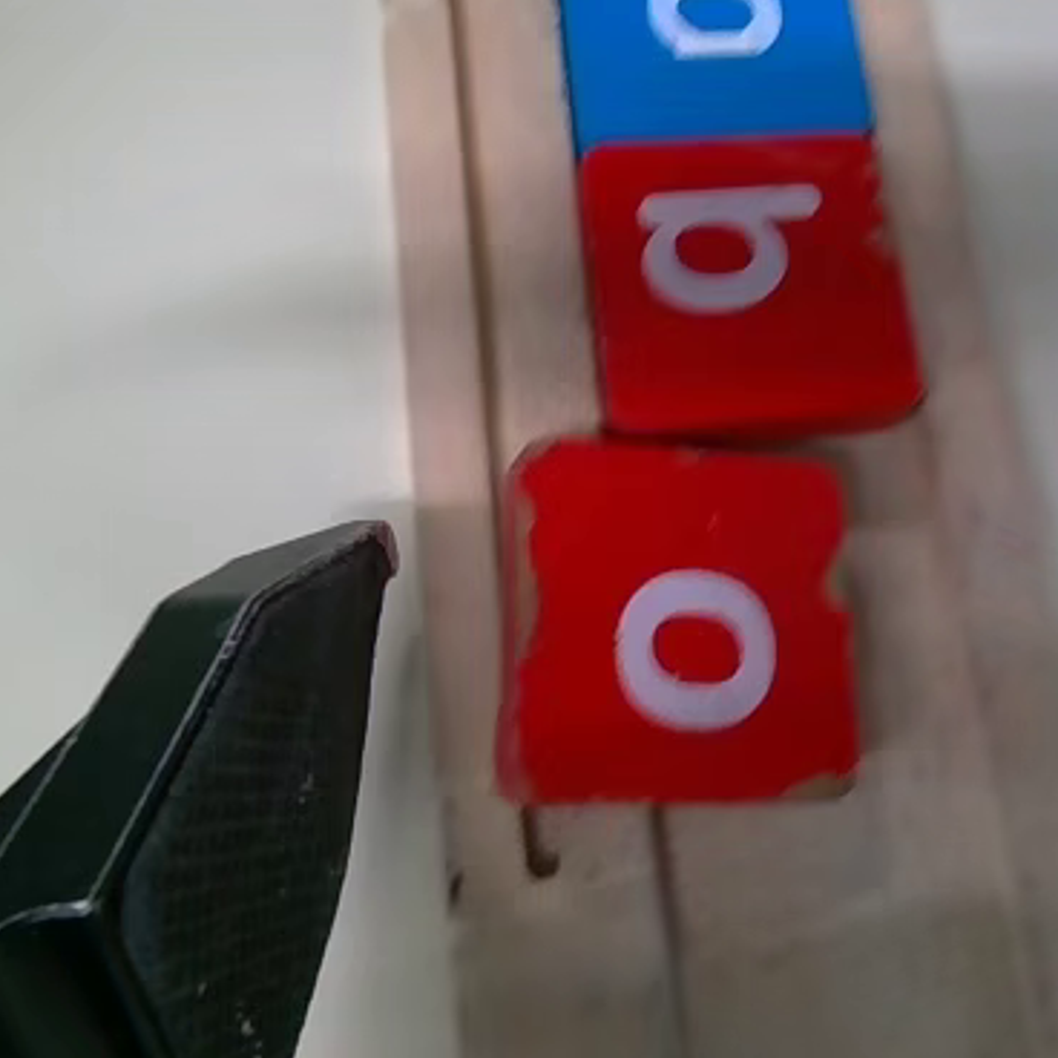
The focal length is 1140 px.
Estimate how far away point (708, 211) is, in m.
0.113
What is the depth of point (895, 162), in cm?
12.7
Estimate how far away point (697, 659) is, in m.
0.098
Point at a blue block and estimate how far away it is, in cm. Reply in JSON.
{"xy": [734, 73], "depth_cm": 11.8}
